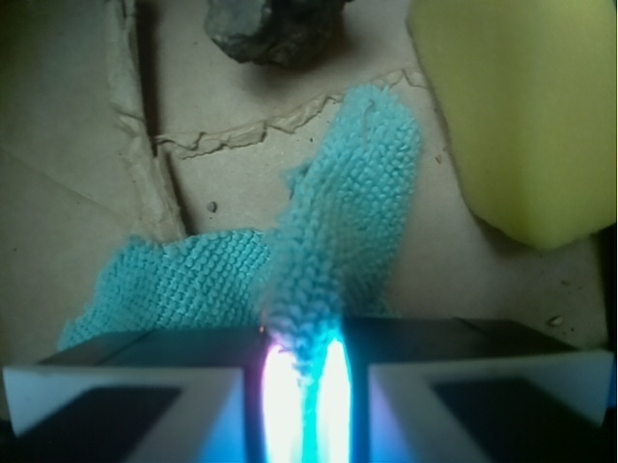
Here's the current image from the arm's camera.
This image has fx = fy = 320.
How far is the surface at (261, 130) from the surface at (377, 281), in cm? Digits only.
4.5

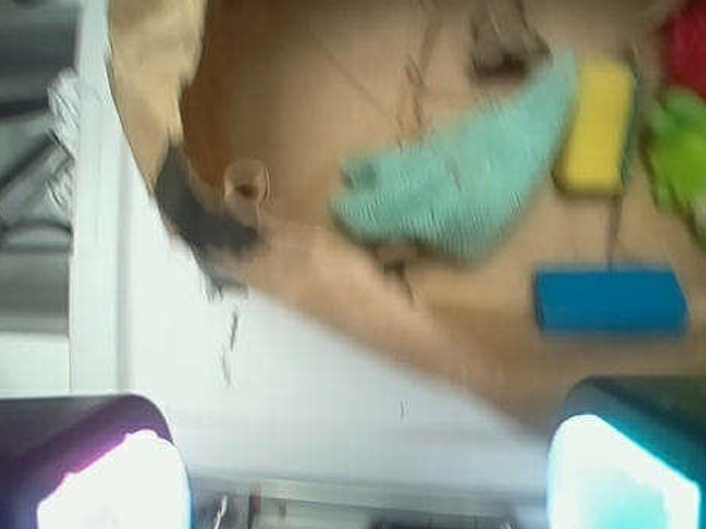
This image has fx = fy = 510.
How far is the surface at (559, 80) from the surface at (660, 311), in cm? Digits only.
10.9

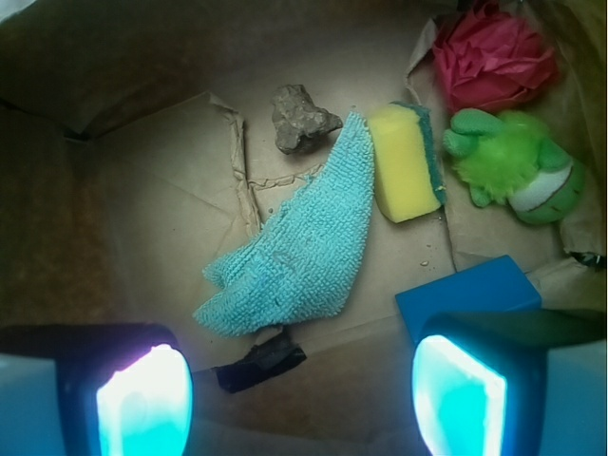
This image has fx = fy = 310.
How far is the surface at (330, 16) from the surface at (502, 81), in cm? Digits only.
9.8

